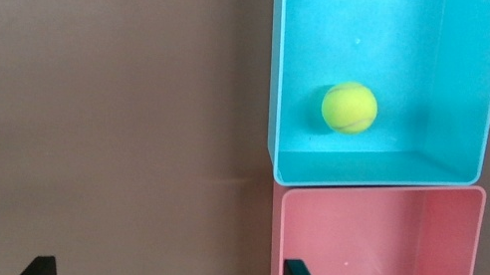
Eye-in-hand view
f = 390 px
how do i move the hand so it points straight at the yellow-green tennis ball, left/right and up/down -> 198 mm right, then 51 mm up
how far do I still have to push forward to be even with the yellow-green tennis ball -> 310 mm
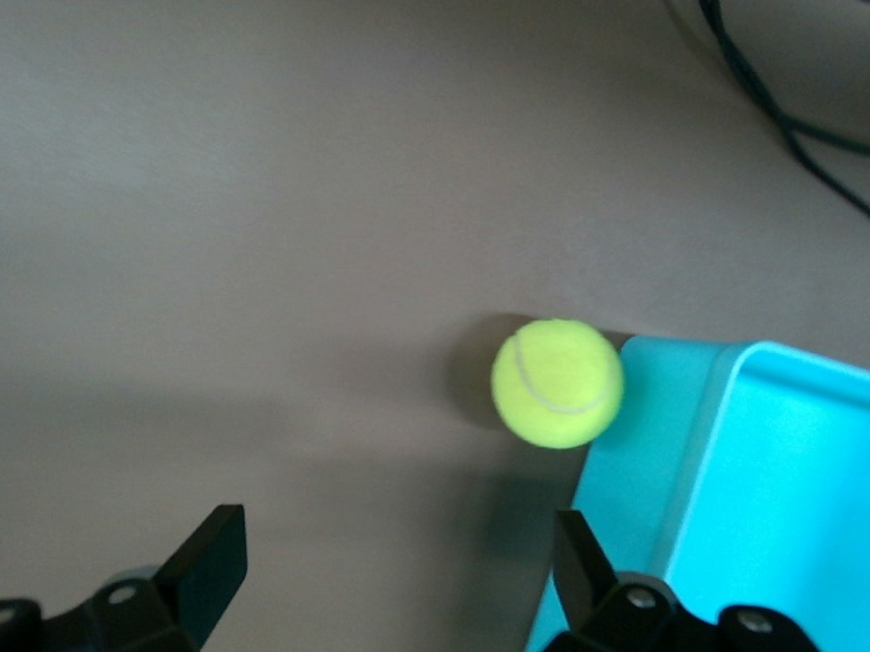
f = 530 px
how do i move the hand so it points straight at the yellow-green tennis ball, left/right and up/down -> 69 mm right, then 29 mm up
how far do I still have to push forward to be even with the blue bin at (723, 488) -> 171 mm
